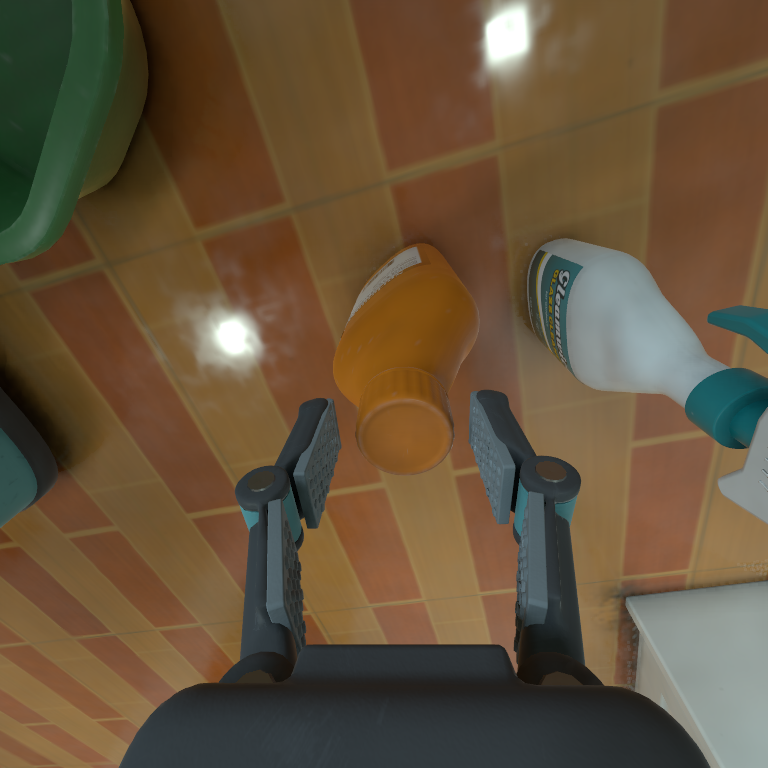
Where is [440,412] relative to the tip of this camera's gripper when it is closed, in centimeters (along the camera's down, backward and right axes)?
(-1.0, 0.5, 1.3)

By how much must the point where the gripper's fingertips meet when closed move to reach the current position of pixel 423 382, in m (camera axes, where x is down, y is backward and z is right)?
(-0.021, -0.004, 0.008)

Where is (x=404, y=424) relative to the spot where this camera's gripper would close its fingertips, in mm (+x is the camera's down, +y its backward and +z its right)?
(-5, 2, 0)

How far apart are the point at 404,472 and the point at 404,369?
42mm

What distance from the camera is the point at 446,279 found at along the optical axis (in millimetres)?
195

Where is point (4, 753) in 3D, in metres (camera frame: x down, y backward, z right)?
(1.079, -1.033, -1.108)

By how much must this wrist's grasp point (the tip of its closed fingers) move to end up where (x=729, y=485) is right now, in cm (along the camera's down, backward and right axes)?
(2.6, -2.8, 15.1)

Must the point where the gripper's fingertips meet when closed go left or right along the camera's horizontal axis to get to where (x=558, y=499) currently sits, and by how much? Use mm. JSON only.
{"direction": "right", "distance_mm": 37}

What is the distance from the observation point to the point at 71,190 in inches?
9.18

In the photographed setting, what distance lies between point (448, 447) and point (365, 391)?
41 millimetres

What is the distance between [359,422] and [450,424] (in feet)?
0.112

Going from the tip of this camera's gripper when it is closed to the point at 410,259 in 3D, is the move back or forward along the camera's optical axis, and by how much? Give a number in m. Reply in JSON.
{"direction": "forward", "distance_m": 0.124}

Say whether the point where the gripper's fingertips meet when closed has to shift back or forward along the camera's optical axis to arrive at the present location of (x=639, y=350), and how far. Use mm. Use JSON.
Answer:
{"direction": "forward", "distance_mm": 69}

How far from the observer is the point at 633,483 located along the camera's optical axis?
0.464 m

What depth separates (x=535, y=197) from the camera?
1.035 feet

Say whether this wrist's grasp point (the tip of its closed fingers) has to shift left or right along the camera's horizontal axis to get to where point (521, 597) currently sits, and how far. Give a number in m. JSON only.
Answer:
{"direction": "right", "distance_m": 0.023}

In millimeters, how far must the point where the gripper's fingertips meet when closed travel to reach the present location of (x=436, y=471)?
352

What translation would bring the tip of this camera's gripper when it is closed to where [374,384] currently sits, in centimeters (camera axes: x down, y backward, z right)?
(-2.0, -1.0, -1.1)

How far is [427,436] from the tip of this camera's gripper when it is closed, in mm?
9

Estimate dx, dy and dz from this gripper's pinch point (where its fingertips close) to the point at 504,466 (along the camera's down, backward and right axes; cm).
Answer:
(0.3, 3.5, 2.7)
